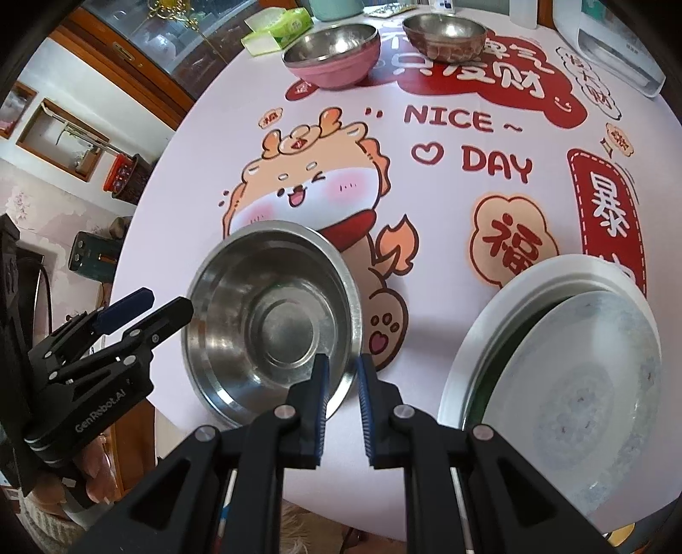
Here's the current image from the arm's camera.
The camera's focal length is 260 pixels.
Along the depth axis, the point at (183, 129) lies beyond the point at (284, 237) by 0.203m.
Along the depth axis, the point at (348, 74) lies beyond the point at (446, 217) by 0.031m.
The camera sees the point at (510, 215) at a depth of 0.172m.
